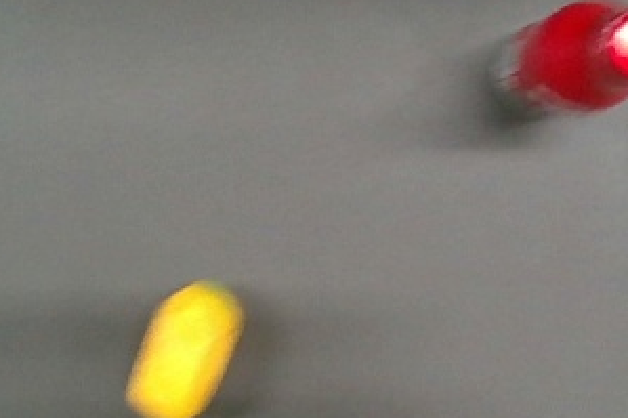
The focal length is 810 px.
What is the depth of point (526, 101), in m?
0.475
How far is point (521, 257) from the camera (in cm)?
49.2
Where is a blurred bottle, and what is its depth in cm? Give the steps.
Pixel: (587, 53)
Edges: (583, 1), (591, 112)
Span in the image = √((591 − 583)² + (112 − 1)²) = 111 px
Actual span ≈ 4.8 cm
Depth = focal length × actual span ÷ span in the image = 810 × 4.8 ÷ 111 = 35.0 cm
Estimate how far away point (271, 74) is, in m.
0.466
